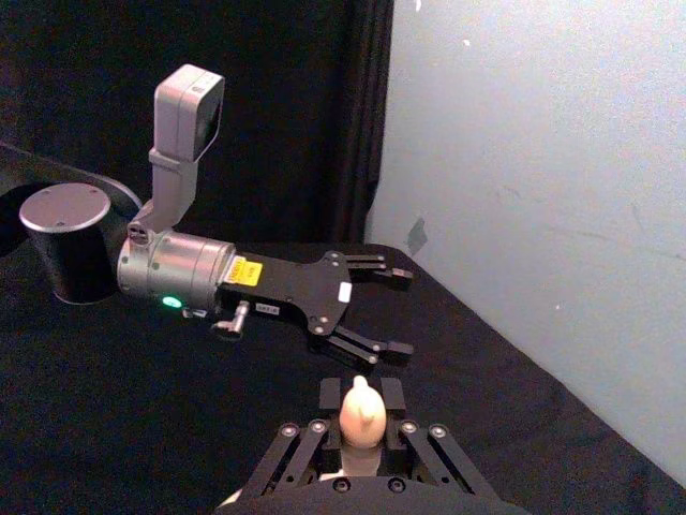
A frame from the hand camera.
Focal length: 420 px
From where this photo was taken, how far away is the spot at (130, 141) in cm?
Somewhere near 78.3 cm.
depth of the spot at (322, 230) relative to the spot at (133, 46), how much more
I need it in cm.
Approximately 25.8 cm.
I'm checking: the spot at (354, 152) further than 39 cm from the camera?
Yes.
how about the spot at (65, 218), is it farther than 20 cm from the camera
Yes.
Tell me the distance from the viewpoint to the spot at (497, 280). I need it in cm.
57.9 cm or so.
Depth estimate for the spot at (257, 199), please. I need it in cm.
91.1 cm or so.
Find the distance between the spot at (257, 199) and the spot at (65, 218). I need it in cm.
Looks like 62.3 cm.
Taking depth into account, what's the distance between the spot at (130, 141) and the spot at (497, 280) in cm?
About 68.9 cm, straight-line.
